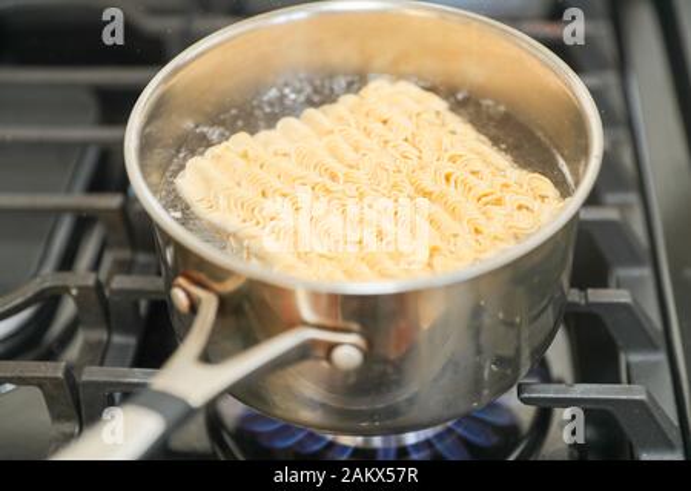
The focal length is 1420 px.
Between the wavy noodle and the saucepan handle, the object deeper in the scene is the wavy noodle.
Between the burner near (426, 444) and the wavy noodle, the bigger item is the wavy noodle.
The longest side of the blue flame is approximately 11 centimeters.
